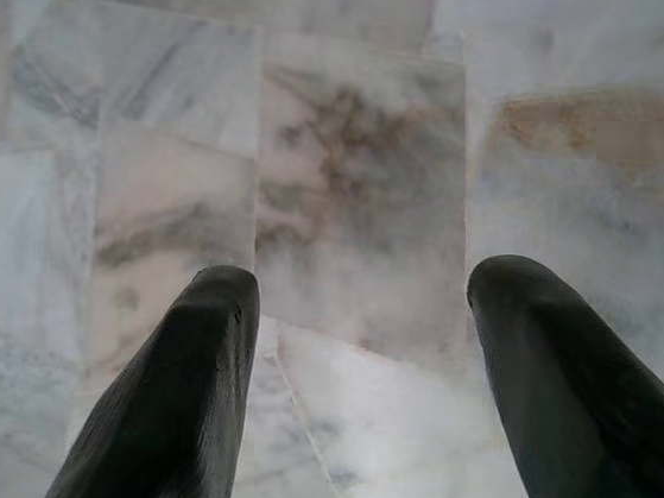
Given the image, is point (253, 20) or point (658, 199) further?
point (253, 20)

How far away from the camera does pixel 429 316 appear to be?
64.6 centimetres

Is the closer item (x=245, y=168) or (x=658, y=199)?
(x=658, y=199)

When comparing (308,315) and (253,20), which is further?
(253,20)

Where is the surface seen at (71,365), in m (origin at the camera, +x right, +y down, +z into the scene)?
(-0.458, 0.205, 0.843)

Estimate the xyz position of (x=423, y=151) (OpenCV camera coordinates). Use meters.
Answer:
(0.126, -0.134, 0.669)

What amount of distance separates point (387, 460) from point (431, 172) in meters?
0.40

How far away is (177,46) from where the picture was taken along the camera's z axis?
837mm

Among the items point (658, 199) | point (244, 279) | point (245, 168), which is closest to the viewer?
point (244, 279)

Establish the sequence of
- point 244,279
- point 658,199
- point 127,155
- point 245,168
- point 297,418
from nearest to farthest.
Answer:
1. point 244,279
2. point 658,199
3. point 297,418
4. point 245,168
5. point 127,155

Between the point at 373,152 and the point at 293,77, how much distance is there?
0.19 meters

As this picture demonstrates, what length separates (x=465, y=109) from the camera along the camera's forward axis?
65.7 centimetres

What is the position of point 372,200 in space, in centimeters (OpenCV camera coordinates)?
(5.7, -6.8, 68.4)

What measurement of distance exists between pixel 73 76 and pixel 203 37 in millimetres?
266

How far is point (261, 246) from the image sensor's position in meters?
0.73

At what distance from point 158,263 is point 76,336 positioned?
211 mm

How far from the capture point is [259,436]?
2.315 ft

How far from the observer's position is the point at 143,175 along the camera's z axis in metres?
0.83

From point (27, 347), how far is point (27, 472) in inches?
8.72

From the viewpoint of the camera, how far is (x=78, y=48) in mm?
884

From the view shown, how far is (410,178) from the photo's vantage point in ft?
2.20

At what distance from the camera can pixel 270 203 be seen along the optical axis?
737 mm

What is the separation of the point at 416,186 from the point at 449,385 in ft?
0.89
